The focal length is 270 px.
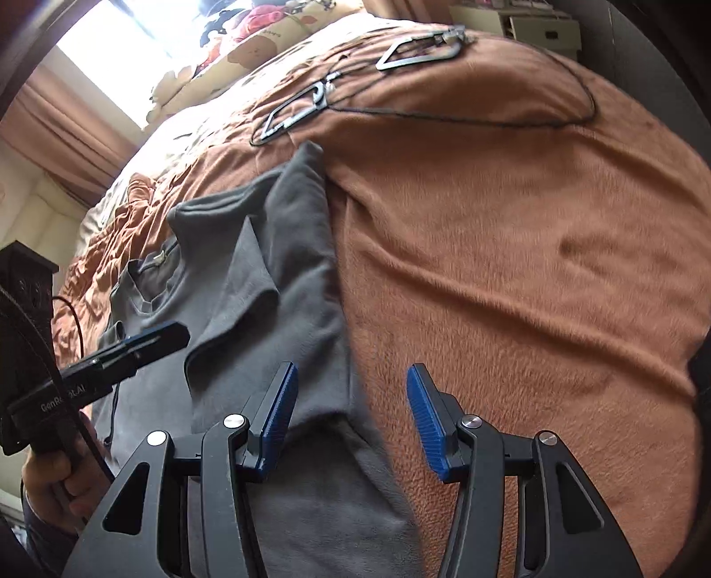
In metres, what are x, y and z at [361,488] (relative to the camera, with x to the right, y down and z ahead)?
(0.004, 0.078, 0.098)

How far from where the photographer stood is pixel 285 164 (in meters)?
0.236

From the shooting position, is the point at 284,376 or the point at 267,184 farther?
the point at 267,184

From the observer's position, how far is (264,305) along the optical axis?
0.524ft

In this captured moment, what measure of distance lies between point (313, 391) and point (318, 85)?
32.7 cm

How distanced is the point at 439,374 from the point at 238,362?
0.363 ft

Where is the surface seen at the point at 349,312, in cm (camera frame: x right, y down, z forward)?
(-0.1, 0.7, 14.3)

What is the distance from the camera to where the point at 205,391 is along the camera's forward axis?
15.6 centimetres

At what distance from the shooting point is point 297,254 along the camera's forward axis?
0.545 ft

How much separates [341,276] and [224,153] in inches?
10.97

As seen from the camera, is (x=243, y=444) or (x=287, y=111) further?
(x=287, y=111)

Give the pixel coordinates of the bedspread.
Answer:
(511, 245)

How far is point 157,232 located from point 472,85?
414mm

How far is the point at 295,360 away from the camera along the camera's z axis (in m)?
0.134

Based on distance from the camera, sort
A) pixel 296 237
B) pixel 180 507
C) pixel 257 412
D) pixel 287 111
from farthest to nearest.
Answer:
1. pixel 287 111
2. pixel 296 237
3. pixel 257 412
4. pixel 180 507

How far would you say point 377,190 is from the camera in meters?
0.167

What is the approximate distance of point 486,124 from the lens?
0.480 feet

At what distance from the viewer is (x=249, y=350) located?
15.3 centimetres
